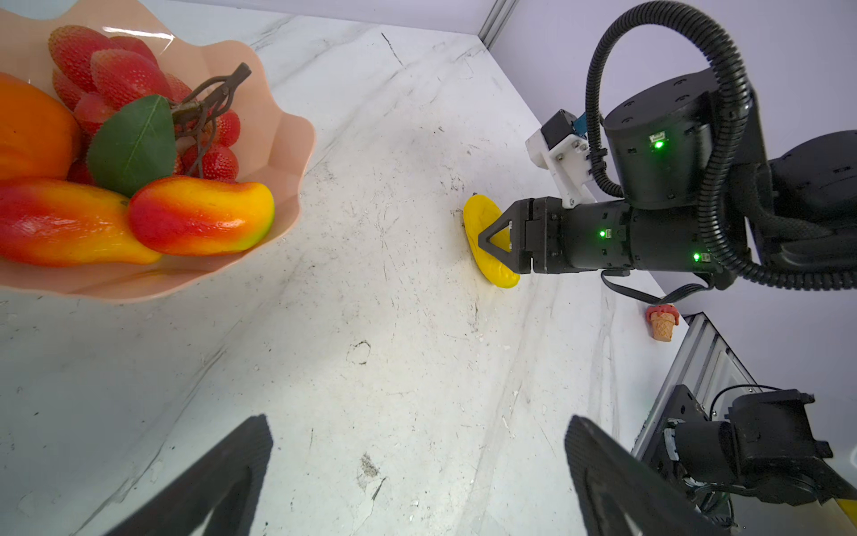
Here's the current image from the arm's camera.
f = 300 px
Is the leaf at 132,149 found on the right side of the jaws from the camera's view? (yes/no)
no
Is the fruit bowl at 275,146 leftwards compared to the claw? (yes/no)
yes
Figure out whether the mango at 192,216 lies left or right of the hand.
left
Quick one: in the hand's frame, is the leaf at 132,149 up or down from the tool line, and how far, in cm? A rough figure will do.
up 6 cm
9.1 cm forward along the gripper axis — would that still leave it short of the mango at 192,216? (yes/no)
yes
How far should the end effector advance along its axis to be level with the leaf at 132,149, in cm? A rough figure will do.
14 cm
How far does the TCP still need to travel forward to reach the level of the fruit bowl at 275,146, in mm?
246 mm
